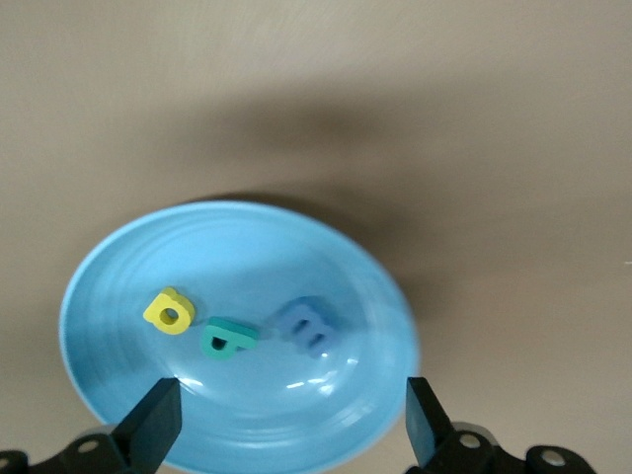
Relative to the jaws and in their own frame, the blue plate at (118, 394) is 11.5 centimeters to the left, 4.0 centimeters down and 7.0 centimeters forward.
